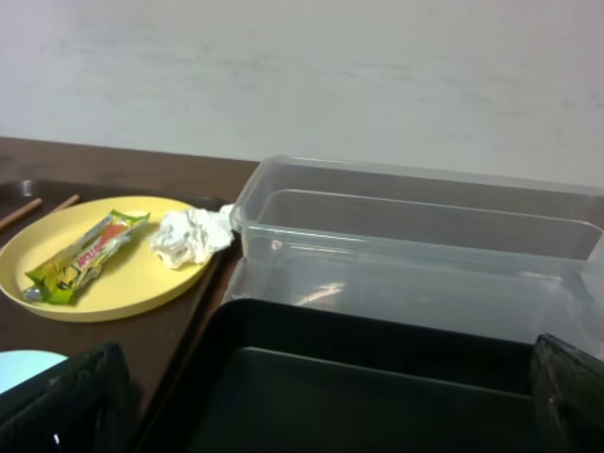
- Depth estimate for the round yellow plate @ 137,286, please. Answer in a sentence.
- Relative to the camera, the round yellow plate @ 137,286 sits at a depth of 359 millimetres.
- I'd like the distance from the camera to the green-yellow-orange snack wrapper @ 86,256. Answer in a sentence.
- In camera coordinates, the green-yellow-orange snack wrapper @ 86,256 has a depth of 368 millimetres.
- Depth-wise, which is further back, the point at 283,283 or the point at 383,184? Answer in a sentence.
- Of the point at 283,283 and the point at 383,184, the one with the larger depth is the point at 383,184.
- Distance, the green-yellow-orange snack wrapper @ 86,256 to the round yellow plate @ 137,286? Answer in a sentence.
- The actual distance between the green-yellow-orange snack wrapper @ 86,256 and the round yellow plate @ 137,286 is close to 56 millimetres.
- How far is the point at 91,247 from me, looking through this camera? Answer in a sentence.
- The photo places the point at 91,247 at a depth of 379 millimetres.
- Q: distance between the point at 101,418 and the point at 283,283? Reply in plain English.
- Straight-line distance, the point at 101,418 to the point at 283,283: 233 millimetres.
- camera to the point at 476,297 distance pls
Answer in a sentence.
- The point at 476,297 appears at a camera distance of 292 millimetres.
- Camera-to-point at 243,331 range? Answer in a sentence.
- The distance between the lens and the point at 243,331 is 298 millimetres.
